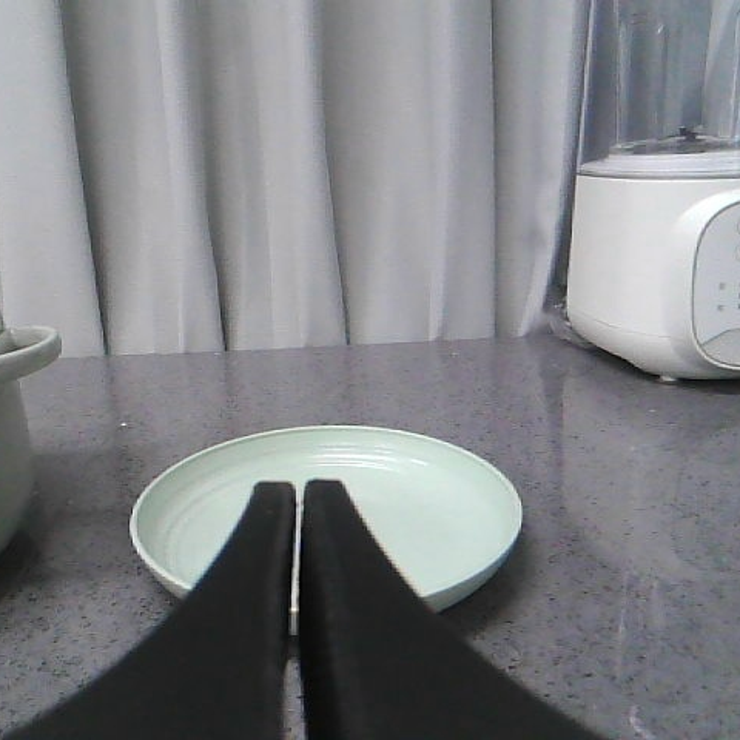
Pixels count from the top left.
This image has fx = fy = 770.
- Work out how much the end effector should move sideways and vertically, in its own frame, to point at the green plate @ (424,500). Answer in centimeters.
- Shift 7.0 cm to the right and 16.1 cm down.
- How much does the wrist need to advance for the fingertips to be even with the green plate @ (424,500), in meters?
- 0.264 m ahead.
